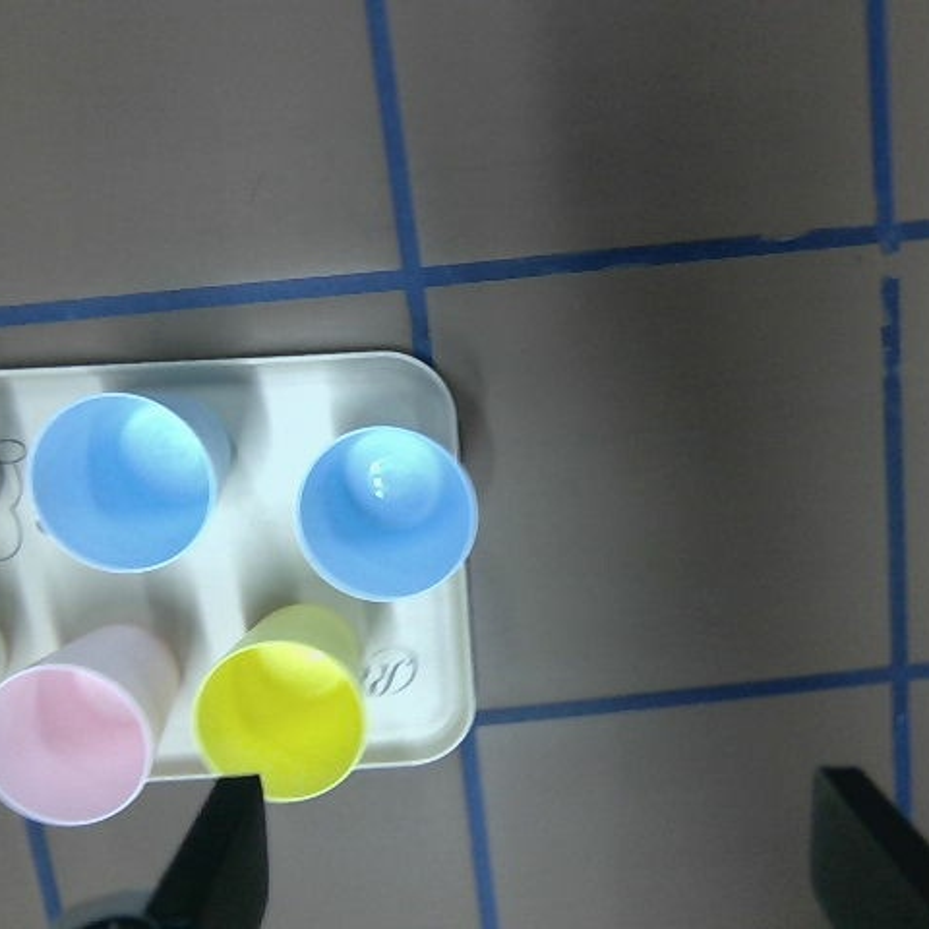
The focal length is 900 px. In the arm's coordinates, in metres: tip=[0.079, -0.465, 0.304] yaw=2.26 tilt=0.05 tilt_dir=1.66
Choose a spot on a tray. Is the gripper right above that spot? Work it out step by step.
Tray: at (285, 407)
Going straight down, the gripper lands at: (477, 532)
Gap right in the picture ≈ -0.091 m
Gap up in the picture ≈ 0.050 m
Picture right, in the arm's axes = (cos(yaw), sin(yaw)) = (cos(2.26), sin(2.26)) = (-0.636, 0.772)
Picture up, in the arm's axes = (-sin(yaw), cos(yaw)) = (-0.772, -0.636)
Move = gap right · picture right + gap up · picture up = -0.091 · (-0.636, 0.772) + 0.050 · (-0.772, -0.636) = (0.019, -0.102) m
New position = tip + move = (0.079, -0.465) + (0.019, -0.102) = (0.098, -0.567) m
Distance to move = √(0.019² + (-0.102)²) = 0.104 m
Lined up (within 0.02 m)? 0.104 ≥ 0.02, so no
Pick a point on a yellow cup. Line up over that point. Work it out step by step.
Yellow cup: at (279, 717)
Going straight down, the gripper lands at: (477, 532)
Gap right in the picture ≈ -0.096 m
Gap up in the picture ≈ -0.100 m
Picture right, in the arm's axes = (cos(yaw), sin(yaw)) = (cos(2.26), sin(2.26)) = (-0.636, 0.772)
Picture up, in the arm's axes = (-sin(yaw), cos(yaw)) = (-0.772, -0.636)
Move = gap right · picture right + gap up · picture up = -0.096 · (-0.636, 0.772) + (-0.100) · (-0.772, -0.636) = (0.138, -0.011) m
New position = tip + move = (0.079, -0.465) + (0.138, -0.011) = (0.217, -0.476) m
Distance to move = √(0.138² + (-0.011)²) = 0.138 m
Lined up already (within 0.02 m)? 0.138 ≥ 0.02, so no
